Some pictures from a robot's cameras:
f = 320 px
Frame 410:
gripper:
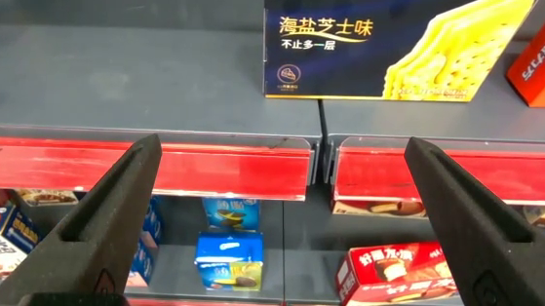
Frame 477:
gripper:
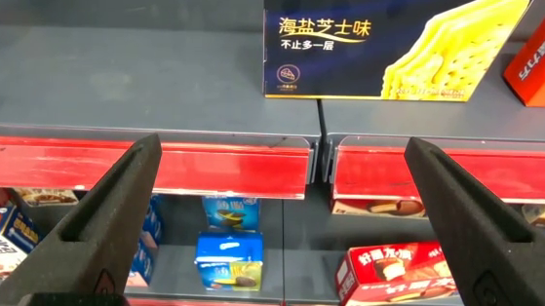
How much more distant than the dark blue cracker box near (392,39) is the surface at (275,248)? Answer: 37 centimeters
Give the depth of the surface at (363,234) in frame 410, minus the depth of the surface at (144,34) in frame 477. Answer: 30 centimeters
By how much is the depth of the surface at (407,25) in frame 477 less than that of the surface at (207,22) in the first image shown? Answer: 11 centimeters
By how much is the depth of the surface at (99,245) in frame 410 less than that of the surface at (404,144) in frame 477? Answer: 15 centimeters
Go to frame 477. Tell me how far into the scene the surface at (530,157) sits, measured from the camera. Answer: 23 centimeters
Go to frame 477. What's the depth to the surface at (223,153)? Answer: 22 centimeters
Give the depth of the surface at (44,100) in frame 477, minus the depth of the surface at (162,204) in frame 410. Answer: -37 centimeters
